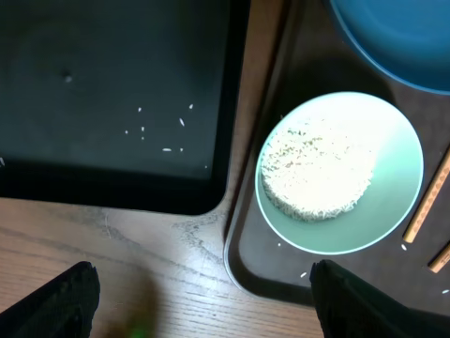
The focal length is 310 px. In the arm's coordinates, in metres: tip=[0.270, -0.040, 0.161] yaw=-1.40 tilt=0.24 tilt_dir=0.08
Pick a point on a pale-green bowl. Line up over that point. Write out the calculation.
Pale-green bowl: pixel (336, 236)
Where the gripper would land: (196, 166)
Gap right in the picture ~ 0.112 m
Gap up in the picture ~ -0.050 m
Picture right, in the arm's axes = (cos(yaw), sin(yaw)) = (cos(-1.40), sin(-1.40)) = (0.170, -0.985)
Picture up, in the arm's axes = (-sin(yaw), cos(yaw)) = (0.985, 0.170)
Move = gap right * picture right + gap up * picture up = 0.112 * (0.170, -0.985) + (-0.050) * (0.985, 0.170) = (-0.030, -0.119) m
Target = tip + move = (0.270, -0.040) + (-0.030, -0.119) = (0.240, -0.159) m
Length of the move = sqrt((-0.030)**2 + (-0.119)**2) = 0.123 m
Lined up before the move (within 0.02 m)? 0.123 >= 0.02, so no
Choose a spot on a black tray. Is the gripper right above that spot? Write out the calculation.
Black tray: pixel (34, 73)
Where the gripper would land: (196, 166)
Gap right in the picture ~ -0.131 m
Gap up in the picture ~ 0.074 m
Picture right, in the arm's axes = (cos(yaw), sin(yaw)) = (cos(-1.40), sin(-1.40)) = (0.170, -0.985)
Picture up, in the arm's axes = (-sin(yaw), cos(yaw)) = (0.985, 0.170)
Move = gap right * picture right + gap up * picture up = -0.131 * (0.170, -0.985) + 0.074 * (0.985, 0.170) = (0.051, 0.142) m
Target = tip + move = (0.270, -0.040) + (0.051, 0.142) = (0.321, 0.102) m
Length of the move = sqrt(0.051**2 + 0.142**2) = 0.151 m
Lined up (within 0.02 m)? 0.151 >= 0.02, so no
